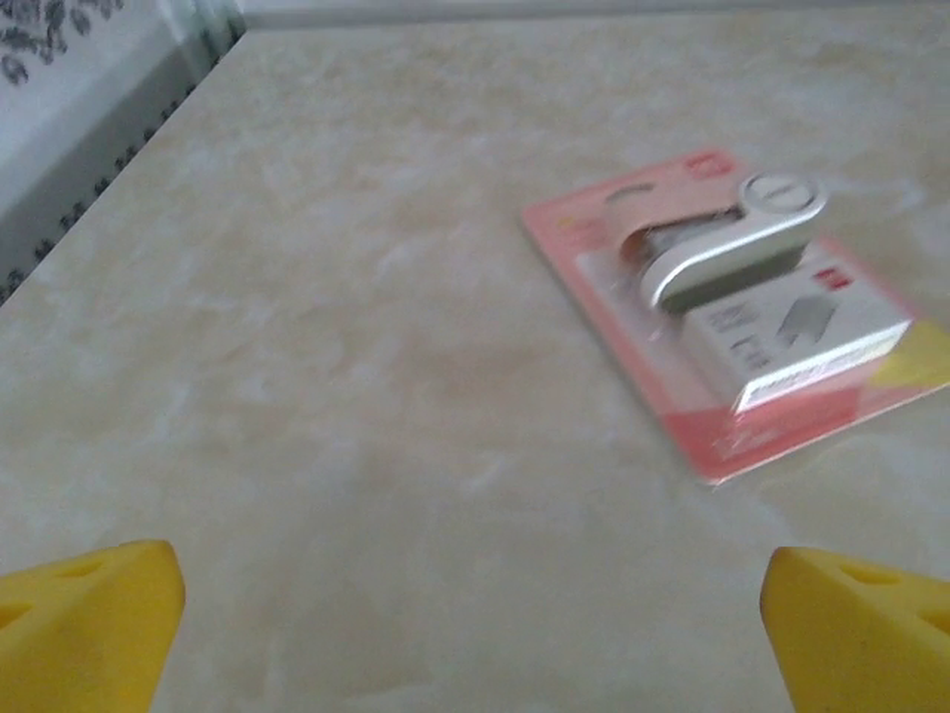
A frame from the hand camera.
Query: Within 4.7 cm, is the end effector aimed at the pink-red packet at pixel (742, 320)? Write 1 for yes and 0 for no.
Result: 0
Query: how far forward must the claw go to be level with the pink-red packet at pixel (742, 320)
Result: Roughly 0.099 m.
